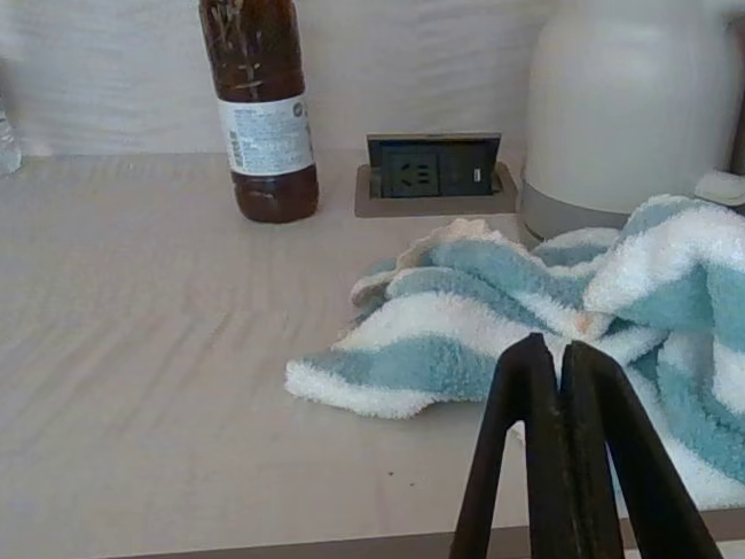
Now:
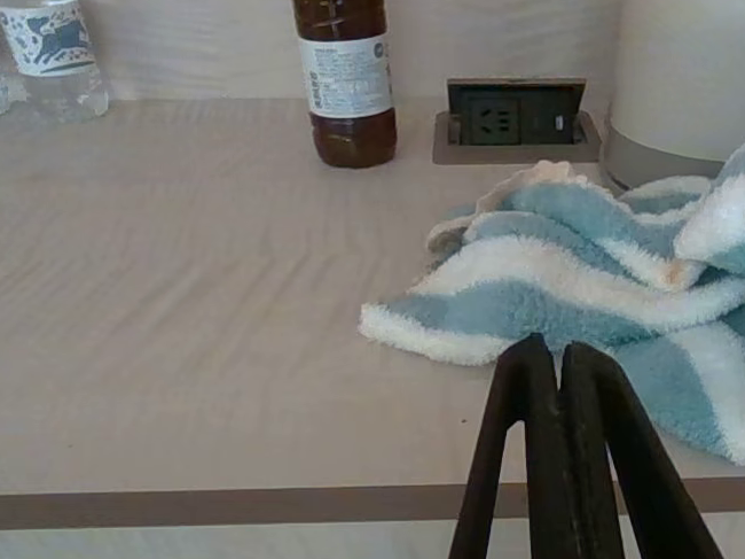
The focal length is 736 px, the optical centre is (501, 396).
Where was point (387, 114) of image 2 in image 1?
[308, 170]
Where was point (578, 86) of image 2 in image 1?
[493, 140]
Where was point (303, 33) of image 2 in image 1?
[222, 95]
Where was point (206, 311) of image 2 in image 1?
[129, 373]
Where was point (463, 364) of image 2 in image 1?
[388, 418]
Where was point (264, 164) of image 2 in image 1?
[185, 221]
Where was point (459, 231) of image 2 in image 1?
[381, 286]
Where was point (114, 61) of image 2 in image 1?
[26, 118]
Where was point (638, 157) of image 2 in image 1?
[551, 210]
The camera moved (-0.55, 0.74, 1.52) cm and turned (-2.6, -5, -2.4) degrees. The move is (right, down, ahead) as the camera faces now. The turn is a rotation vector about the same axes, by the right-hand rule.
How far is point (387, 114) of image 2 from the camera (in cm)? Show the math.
In image 1: (308, 170)
Lens distortion: small
With the camera's turn undone = (308, 170) rotated by (2.6, 5, 2.4) degrees = (383, 131)
Parallax in y = 131 − 114 = 17 px
Pixels from centre = 131 − 396 = -265 px
Depth = (focal length × move down − pixels from centre × move ahead) ÷ parallax = (736 × 0.74 − (-265) × 1.52) ÷ 17 = (544.64 − (-402.8)) ÷ 17 = 947.44 ÷ 17 = 55.7 cm
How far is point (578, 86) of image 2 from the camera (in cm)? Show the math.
In image 1: (493, 140)
Lens distortion: small
With the camera's turn undone = (493, 140) rotated by (2.6, 5, 2.4) degrees = (569, 102)
Parallax in y = 102 − 86 = 16 px
Pixels from centre = 102 − 396 = -294 px
Depth = (focal length × move down − pixels from centre × move ahead) ÷ parallax = (736 × 0.74 − (-294) × 1.52) ÷ 16 = (544.64 − (-446.88)) ÷ 16 = 991.52 ÷ 16 = 62.0 cm
